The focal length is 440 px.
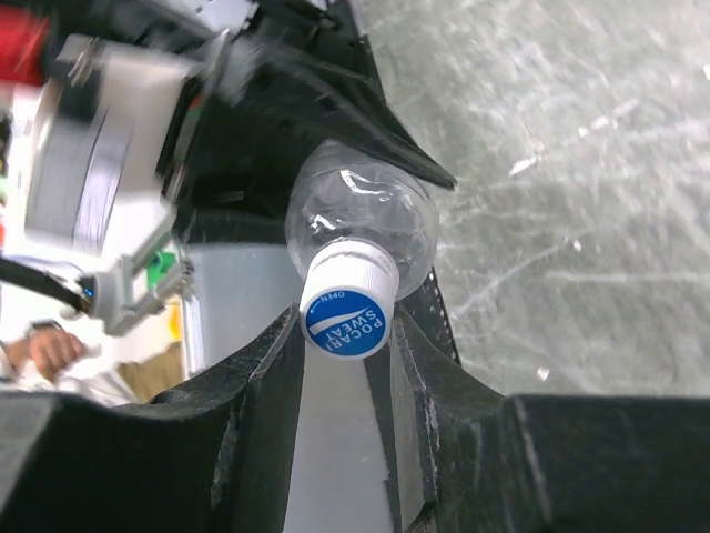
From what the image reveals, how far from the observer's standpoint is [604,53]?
0.34 meters

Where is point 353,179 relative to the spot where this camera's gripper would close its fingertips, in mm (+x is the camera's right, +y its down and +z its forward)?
(1, -54, 35)

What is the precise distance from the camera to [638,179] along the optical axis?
1.043 ft

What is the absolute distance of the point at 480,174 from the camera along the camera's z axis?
1.351ft

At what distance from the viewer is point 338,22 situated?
1.836 ft

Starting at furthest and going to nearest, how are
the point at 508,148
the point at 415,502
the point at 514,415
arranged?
1. the point at 508,148
2. the point at 415,502
3. the point at 514,415

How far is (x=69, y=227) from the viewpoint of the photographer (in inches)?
5.46

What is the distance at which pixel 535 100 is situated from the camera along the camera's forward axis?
0.38 m

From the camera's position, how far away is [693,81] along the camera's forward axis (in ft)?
0.98

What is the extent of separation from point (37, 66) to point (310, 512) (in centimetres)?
53.6

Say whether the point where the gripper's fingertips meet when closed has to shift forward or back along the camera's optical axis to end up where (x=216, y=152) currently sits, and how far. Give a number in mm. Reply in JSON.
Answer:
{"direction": "forward", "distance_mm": 40}

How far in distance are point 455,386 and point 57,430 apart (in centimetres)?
6.5

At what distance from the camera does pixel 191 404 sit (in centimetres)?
6.9

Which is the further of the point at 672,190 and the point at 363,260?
the point at 672,190

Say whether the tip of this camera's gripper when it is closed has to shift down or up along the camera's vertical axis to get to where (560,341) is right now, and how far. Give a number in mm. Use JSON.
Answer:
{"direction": "down", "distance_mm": 43}

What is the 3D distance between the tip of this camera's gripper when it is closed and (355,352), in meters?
0.02

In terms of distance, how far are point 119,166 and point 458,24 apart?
41.6 cm

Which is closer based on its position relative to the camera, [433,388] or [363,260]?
[433,388]

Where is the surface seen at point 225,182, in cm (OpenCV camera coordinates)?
(-6.5, -3.9, 20.6)

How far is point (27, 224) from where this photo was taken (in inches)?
5.31

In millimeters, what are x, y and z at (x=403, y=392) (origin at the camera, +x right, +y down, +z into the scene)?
(7, 23, 78)

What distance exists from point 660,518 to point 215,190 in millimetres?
204

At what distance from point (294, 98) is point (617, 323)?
0.916ft

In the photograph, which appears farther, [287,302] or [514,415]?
[287,302]

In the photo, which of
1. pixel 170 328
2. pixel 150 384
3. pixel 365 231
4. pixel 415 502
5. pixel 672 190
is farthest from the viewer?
pixel 170 328

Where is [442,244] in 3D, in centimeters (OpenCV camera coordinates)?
(7.8, -1.9, 43.4)

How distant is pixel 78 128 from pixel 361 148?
11.2 cm
